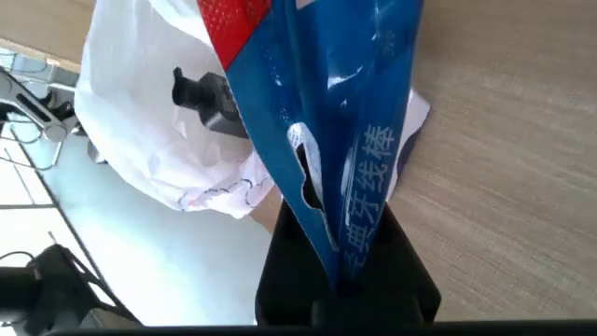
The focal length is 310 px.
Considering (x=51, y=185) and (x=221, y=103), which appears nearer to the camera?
(x=221, y=103)

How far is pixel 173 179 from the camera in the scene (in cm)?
38.9

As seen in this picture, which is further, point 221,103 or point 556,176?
point 221,103

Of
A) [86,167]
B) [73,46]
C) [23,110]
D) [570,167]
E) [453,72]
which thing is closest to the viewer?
[570,167]

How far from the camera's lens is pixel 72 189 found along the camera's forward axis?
2407 mm

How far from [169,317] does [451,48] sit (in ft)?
5.818

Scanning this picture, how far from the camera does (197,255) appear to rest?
1.550m

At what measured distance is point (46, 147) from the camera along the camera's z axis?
263.0cm

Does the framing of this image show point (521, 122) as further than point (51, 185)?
No

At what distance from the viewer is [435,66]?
314mm

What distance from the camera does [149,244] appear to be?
1.766 metres

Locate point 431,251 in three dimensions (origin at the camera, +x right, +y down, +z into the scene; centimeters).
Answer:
(13.0, 8.2, 29.6)

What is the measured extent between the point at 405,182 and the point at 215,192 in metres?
0.205

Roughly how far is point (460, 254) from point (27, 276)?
0.636 metres

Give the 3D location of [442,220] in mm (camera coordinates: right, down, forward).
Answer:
(140, 51, 294)

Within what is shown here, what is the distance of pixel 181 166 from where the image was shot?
0.412 metres

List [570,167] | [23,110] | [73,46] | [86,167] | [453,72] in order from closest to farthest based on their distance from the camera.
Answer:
[570,167]
[453,72]
[73,46]
[23,110]
[86,167]

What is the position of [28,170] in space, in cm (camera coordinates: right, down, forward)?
(-227.9, 2.1, 256.5)

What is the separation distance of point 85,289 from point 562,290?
609 mm

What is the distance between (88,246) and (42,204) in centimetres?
62.6

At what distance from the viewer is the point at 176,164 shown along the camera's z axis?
0.409 m

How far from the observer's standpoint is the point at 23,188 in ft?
7.966

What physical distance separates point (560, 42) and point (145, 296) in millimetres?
2015
